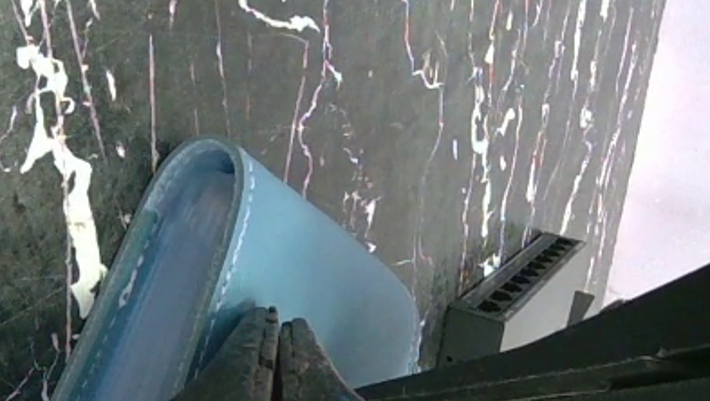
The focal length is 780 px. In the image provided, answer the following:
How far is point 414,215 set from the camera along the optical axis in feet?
0.896

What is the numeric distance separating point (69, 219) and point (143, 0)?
3.9 centimetres

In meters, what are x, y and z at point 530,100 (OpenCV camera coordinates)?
(0.079, -0.046, 0.369)

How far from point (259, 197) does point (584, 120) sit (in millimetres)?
393

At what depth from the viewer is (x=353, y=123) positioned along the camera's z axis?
213mm

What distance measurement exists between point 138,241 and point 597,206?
1.776 ft

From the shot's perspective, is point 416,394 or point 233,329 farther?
point 416,394

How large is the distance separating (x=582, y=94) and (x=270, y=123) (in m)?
0.335

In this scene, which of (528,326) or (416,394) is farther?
(528,326)

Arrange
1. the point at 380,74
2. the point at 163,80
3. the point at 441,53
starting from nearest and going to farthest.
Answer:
the point at 163,80
the point at 380,74
the point at 441,53

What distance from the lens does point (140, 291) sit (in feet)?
0.451

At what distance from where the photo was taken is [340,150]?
0.211m

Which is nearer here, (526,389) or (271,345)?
(271,345)

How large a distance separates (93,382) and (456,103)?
0.603 feet

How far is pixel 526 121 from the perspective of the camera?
37.5 centimetres

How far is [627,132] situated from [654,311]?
0.544 metres

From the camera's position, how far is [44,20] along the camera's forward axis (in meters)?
0.113

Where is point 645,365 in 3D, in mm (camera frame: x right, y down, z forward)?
(57, 33, 159)

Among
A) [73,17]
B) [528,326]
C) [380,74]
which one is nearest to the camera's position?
[73,17]

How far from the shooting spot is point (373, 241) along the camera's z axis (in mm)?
245

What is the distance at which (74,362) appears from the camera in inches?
5.18

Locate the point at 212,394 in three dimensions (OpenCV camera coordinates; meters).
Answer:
(-0.018, 0.024, 0.096)

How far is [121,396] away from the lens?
131mm
